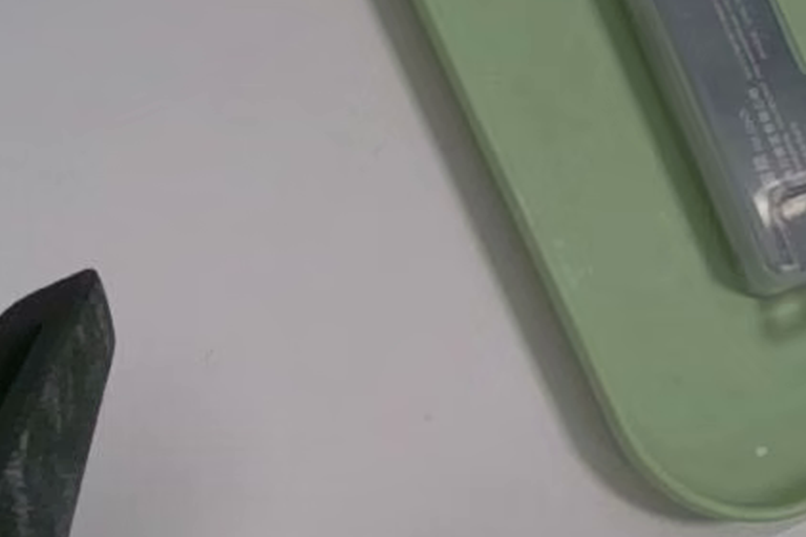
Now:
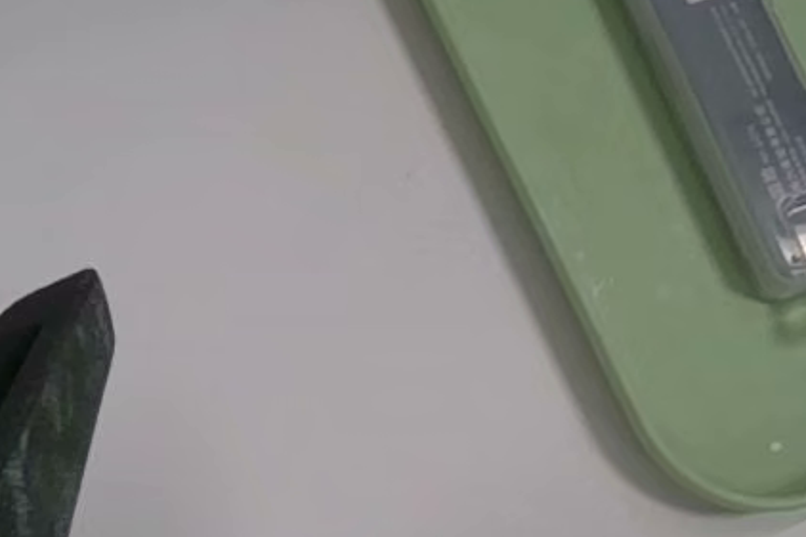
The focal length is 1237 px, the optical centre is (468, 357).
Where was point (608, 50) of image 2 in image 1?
[594, 22]
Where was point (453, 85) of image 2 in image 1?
[429, 56]
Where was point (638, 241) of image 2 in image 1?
[622, 229]
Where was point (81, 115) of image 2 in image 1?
[26, 81]
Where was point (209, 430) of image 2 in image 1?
[162, 427]
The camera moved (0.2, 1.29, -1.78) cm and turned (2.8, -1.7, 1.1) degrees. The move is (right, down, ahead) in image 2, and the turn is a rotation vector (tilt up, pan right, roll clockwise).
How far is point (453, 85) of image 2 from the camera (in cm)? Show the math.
Same point in image 1: (429, 56)
Lens distortion: small
Corrected for the turn = (429, 56) rotated by (-2.8, 1.7, -1.1) degrees = (461, 120)
Disparity in y = 120 - 85 = 35 px
Pixels from centre = 120 - 357 = -237 px
Depth = (focal length * move down - pixels from centre * move ahead) / disparity = (1237 * 1.29 - (-237) * (-1.78)) / 35 = (1595.73 - 421.86) / 35 = 1173.87 / 35 = 33.5 cm
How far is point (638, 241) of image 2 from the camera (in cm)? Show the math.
Same point in image 1: (622, 229)
Lens distortion: small
Corrected for the turn = (622, 229) rotated by (-2.8, 1.7, -1.1) degrees = (657, 286)
Disparity in y = 286 - 241 = 45 px
Pixels from centre = 286 - 357 = -71 px
Depth = (focal length * move down - pixels from centre * move ahead) / disparity = (1237 * 1.29 - (-71) * (-1.78)) / 45 = (1595.73 - 126.38) / 45 = 1469.35 / 45 = 32.7 cm
